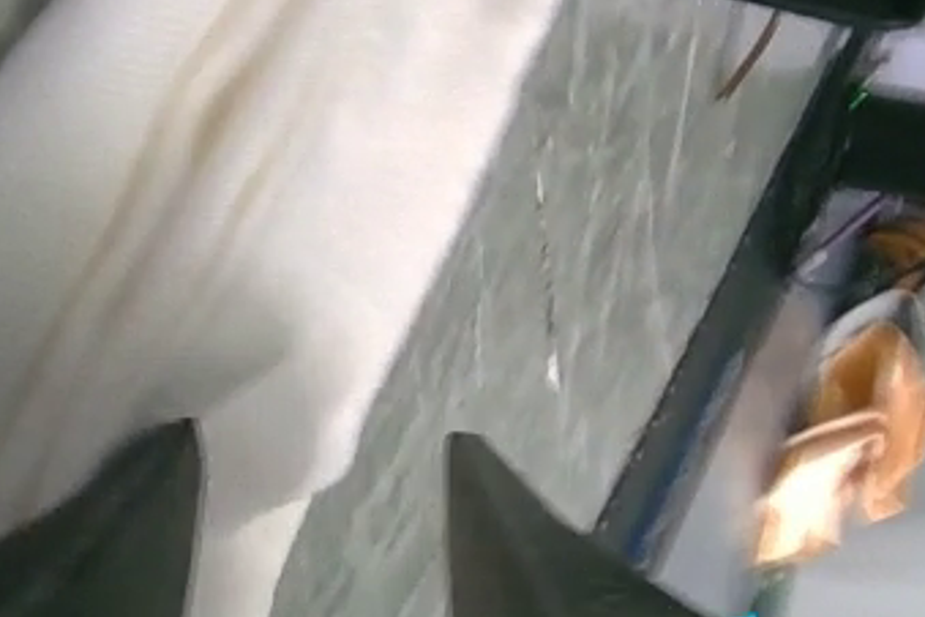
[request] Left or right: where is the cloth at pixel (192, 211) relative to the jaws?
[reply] left
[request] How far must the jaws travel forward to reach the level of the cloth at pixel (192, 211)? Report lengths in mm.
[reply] 25mm
